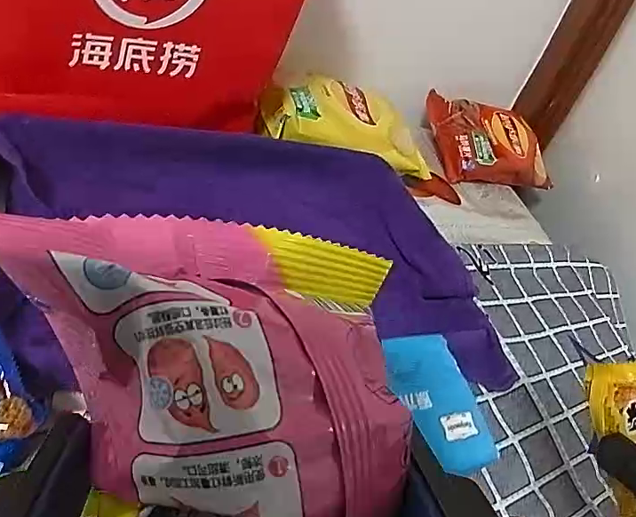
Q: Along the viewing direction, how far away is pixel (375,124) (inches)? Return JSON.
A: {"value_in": 21.2}
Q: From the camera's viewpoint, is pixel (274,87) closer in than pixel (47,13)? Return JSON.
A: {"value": false}
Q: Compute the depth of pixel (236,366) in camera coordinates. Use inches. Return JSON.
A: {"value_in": 3.3}
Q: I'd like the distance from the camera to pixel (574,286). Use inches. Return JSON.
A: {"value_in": 22.3}
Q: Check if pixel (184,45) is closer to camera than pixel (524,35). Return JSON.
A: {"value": true}
